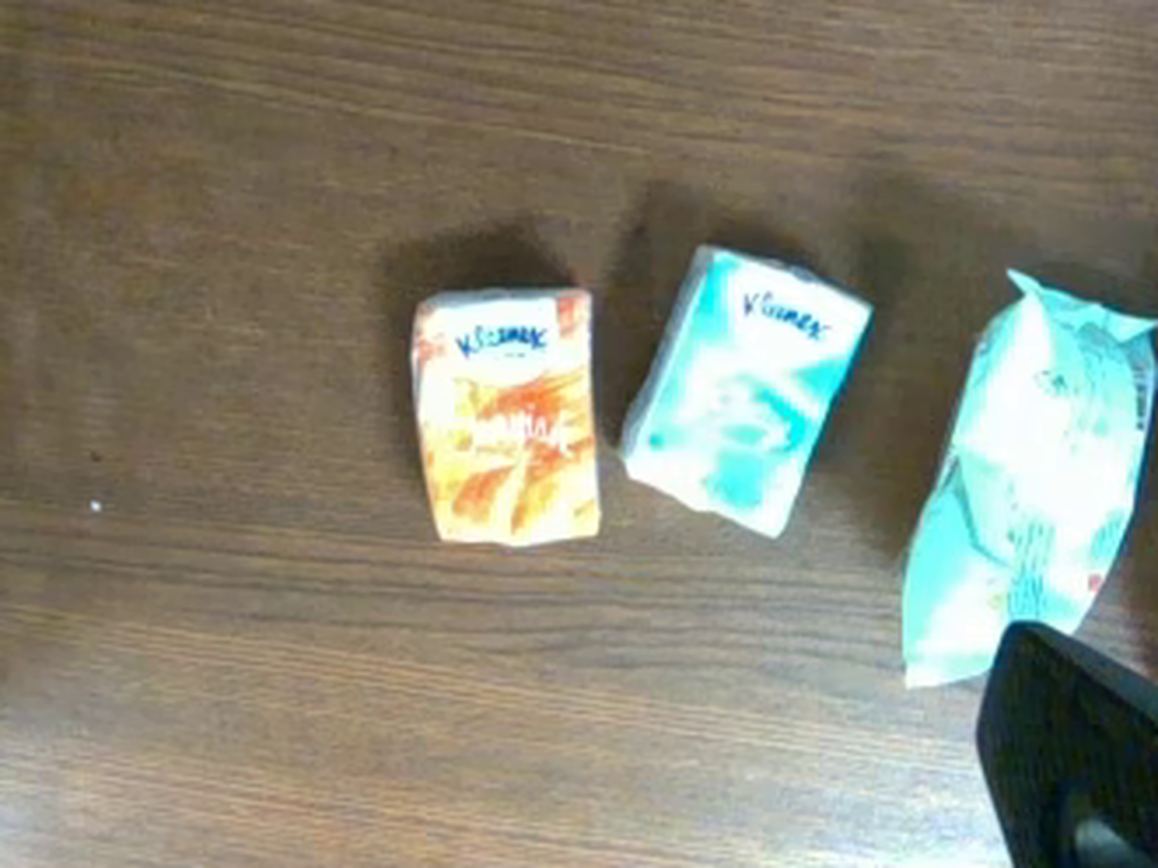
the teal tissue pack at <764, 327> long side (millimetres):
77
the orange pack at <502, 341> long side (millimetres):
78
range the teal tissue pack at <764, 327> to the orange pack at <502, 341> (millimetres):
78
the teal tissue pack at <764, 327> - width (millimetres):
53
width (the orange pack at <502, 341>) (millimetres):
53
